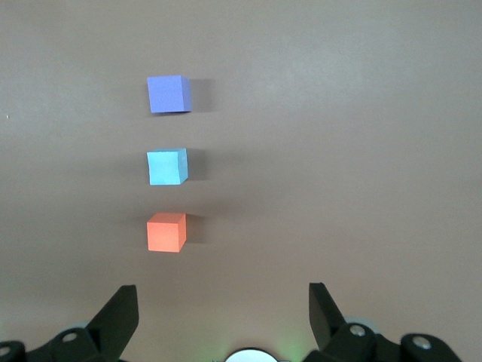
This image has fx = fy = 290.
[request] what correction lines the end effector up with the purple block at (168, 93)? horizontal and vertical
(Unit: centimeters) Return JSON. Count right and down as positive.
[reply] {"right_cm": -11.3, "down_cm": -17.2}
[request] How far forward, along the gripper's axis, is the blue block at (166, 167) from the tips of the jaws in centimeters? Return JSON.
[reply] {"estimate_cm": 37.0}
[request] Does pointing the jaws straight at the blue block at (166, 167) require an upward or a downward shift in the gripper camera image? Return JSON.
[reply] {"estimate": "up"}
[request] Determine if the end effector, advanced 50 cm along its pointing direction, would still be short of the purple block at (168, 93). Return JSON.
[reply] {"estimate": false}
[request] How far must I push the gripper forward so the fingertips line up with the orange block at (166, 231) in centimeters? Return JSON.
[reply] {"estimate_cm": 39.4}
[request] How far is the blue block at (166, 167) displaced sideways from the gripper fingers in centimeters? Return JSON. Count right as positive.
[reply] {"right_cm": -12.3}
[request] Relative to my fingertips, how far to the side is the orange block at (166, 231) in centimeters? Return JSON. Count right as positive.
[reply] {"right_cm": -13.3}
